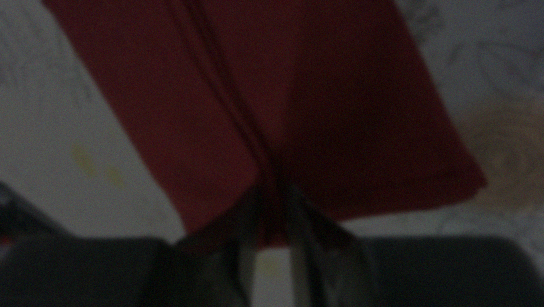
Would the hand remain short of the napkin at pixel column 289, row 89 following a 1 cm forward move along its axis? yes
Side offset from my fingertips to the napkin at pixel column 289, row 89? right by 0.7 cm
